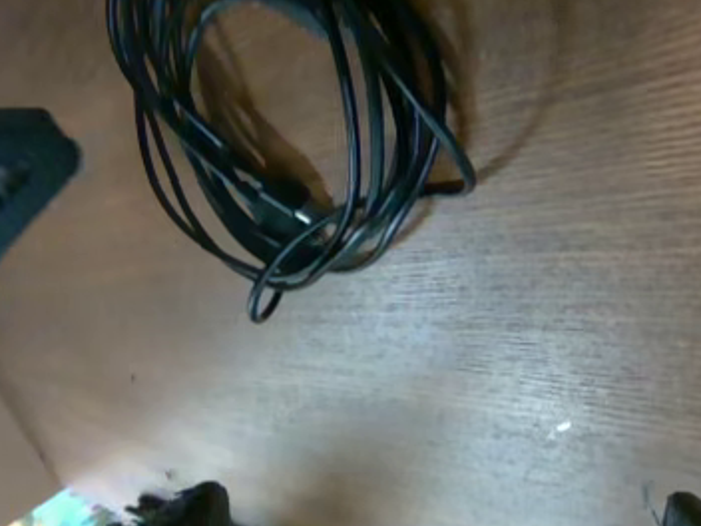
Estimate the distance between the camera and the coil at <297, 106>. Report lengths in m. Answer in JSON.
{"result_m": 0.233}
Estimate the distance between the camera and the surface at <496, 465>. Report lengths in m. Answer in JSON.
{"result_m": 0.240}
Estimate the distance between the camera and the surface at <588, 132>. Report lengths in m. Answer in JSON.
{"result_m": 0.156}
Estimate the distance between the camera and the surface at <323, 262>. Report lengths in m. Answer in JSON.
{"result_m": 0.225}
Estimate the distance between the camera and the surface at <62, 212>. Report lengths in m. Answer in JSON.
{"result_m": 0.445}
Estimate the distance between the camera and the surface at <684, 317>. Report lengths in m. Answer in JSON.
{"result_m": 0.158}
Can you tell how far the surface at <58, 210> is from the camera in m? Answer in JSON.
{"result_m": 0.449}
